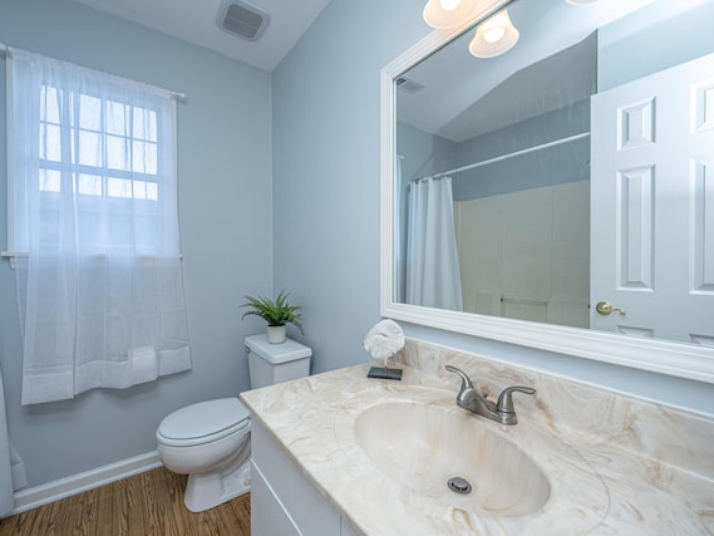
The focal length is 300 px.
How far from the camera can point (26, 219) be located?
1.33 meters

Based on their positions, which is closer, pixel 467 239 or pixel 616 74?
pixel 616 74

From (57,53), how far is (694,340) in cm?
255

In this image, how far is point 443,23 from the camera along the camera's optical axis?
3.02ft

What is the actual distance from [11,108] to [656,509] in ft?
8.04

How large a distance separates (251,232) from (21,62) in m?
1.28

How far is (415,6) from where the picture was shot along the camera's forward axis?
1.07 metres

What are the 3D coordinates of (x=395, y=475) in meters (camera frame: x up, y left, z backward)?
(-0.49, -0.09, -0.72)

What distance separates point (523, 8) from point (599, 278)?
2.39 ft

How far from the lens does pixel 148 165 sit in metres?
1.60

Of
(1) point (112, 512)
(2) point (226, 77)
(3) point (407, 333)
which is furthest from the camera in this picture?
(2) point (226, 77)

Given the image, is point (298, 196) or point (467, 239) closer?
point (467, 239)

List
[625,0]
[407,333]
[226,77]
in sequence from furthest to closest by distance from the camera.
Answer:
1. [226,77]
2. [407,333]
3. [625,0]

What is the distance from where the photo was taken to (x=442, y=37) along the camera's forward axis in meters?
0.98

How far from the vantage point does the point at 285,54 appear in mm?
1885

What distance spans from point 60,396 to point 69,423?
0.21 meters

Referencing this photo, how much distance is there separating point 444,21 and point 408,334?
1016 millimetres

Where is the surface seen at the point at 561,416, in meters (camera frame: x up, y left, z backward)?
(-0.34, -0.47, -0.71)

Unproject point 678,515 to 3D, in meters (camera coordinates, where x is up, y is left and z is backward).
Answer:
(-0.38, -0.49, -0.48)

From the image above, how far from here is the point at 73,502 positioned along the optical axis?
4.61 feet

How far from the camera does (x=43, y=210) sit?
1.36 meters

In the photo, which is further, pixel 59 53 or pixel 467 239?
pixel 59 53

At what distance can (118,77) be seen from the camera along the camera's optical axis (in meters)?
1.54
